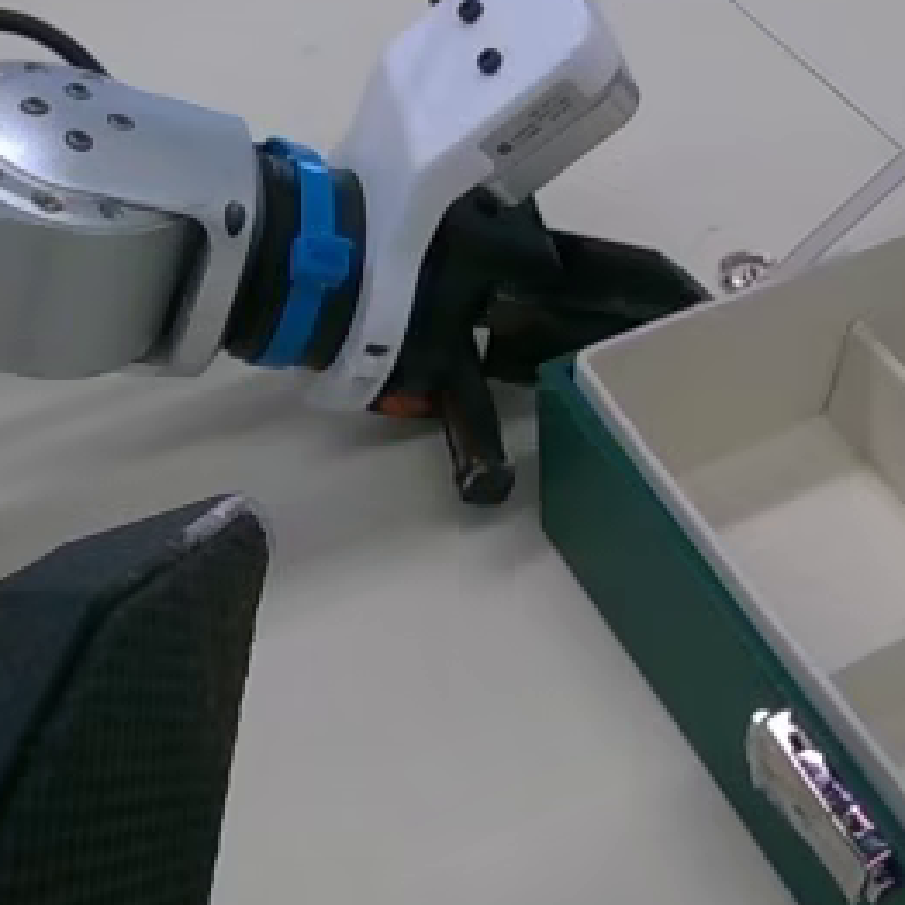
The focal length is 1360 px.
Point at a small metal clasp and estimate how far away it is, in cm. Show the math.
Pixel: (827, 816)
Edges: (750, 721), (886, 890)
Size in the image = √((886 - 750)² + (890 - 721)²) = 217 px
True size ≈ 3.7 cm
Depth = focal length × true size / size in the image = 1360 × 3.7 / 217 = 23.2 cm
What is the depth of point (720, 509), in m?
0.337
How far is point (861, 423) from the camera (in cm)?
34.7
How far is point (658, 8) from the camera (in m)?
0.496
